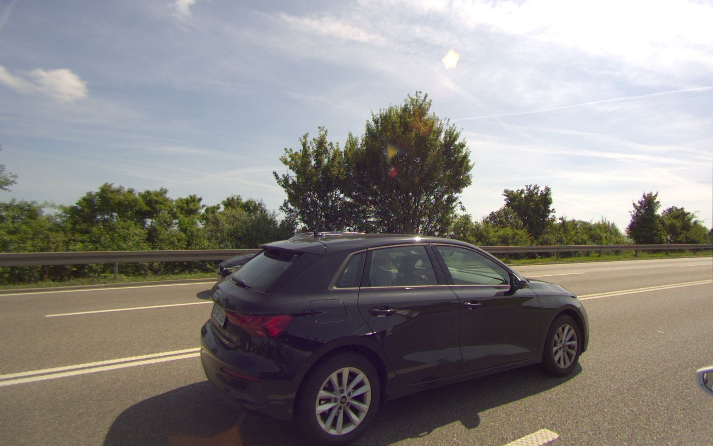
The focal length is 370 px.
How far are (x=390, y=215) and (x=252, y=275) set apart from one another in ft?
48.5

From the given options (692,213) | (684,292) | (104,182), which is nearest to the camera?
(684,292)

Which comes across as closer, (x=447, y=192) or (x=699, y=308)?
(x=699, y=308)

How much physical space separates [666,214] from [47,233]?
4223 cm

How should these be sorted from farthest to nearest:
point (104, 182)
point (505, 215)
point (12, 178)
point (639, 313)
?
point (505, 215), point (104, 182), point (12, 178), point (639, 313)

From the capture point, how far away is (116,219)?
12.5 meters

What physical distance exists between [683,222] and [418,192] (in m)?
29.1

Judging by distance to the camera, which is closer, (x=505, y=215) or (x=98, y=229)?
(x=98, y=229)

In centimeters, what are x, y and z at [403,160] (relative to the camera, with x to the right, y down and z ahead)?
(219, -312, 1805)

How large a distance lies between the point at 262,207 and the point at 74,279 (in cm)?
680

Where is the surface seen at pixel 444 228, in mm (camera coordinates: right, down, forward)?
(4588, 138, 19757)

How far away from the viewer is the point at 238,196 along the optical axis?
1604 centimetres

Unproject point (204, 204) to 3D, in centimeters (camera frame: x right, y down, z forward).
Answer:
(-680, -87, 1604)

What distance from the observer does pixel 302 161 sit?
50.7ft

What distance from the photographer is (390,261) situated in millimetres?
3041

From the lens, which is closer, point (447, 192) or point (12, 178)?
point (12, 178)

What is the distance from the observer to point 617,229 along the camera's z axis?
28023 millimetres

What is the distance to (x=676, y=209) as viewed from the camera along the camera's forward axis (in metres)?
32.3

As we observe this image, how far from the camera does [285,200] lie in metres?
16.0

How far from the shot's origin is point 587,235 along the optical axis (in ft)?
84.2

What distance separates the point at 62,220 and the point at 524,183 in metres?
24.5

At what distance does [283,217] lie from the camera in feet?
56.9

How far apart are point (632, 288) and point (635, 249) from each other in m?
21.9
